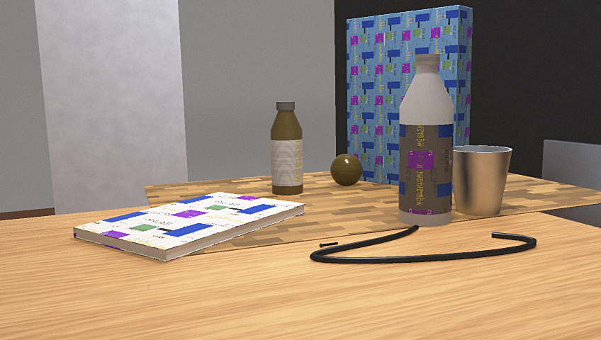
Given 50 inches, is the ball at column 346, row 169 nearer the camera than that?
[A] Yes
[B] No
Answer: A
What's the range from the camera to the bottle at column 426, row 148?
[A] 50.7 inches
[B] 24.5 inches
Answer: B
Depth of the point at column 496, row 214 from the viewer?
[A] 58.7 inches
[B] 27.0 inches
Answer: B
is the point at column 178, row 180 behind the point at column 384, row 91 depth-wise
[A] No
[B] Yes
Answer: B
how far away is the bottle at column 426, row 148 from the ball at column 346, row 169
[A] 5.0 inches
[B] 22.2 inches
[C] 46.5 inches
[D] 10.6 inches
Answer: D
